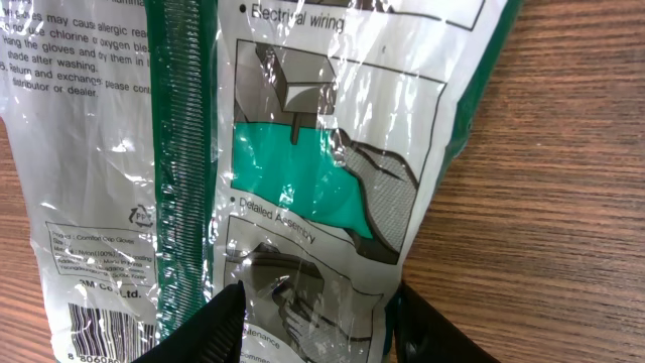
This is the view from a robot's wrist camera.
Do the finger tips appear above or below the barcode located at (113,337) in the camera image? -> The finger tips appear above the barcode located at (113,337) in the camera image.
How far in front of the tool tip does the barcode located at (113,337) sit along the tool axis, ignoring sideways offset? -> Close to 1.3 cm.
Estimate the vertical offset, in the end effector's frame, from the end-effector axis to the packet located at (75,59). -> Go 6.5 cm up.
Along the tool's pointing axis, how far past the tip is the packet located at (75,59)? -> Close to 2.0 cm.
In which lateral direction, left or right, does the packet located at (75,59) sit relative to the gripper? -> Should be left.
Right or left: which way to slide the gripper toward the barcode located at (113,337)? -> That's left.
